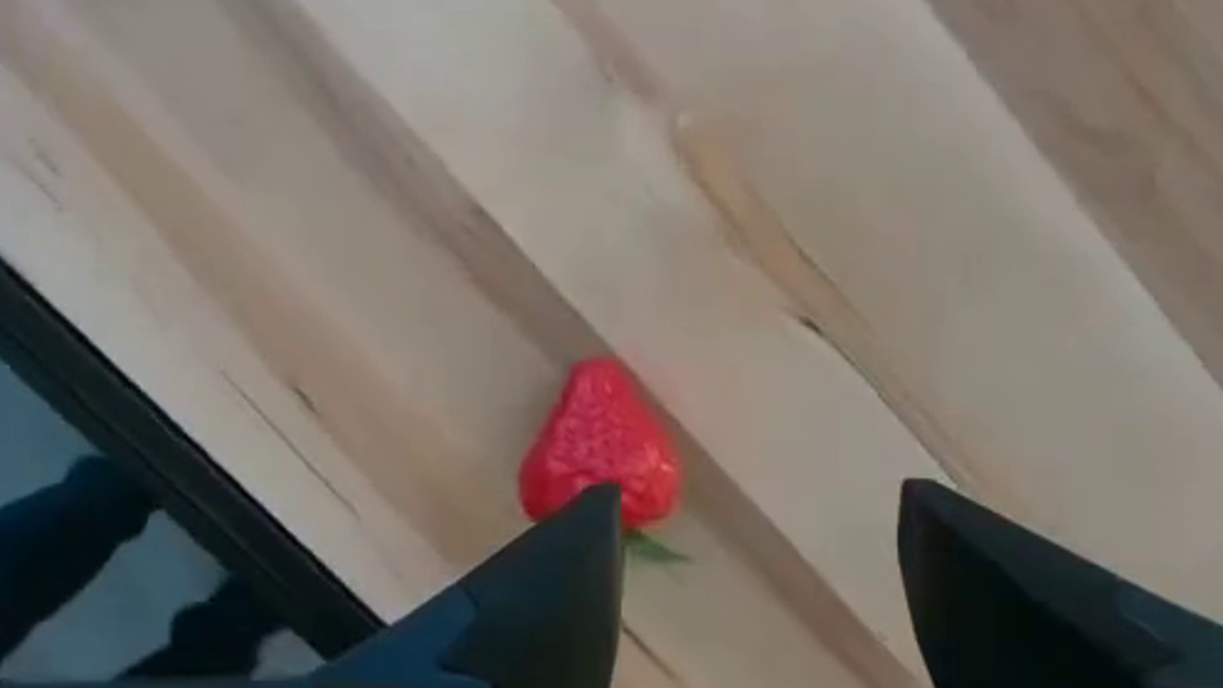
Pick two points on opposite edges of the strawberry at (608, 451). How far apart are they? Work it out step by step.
Actual size: about 2.8 cm
Opposite edges: (540, 428), (680, 476)
Size in the image = sqrt((680 - 540)^2 + (476 - 428)^2) = 148 px
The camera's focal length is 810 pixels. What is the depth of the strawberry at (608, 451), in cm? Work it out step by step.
Depth = focal length * actual size / size in the image = 810 * 2.8 / 148 = 15.3 cm
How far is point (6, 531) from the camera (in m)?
0.208
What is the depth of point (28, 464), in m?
0.200
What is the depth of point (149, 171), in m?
0.173
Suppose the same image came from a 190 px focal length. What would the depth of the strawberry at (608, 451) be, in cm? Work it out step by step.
Depth = focal length * actual size / size in the image = 190 * 2.8 / 148 = 3.6 cm
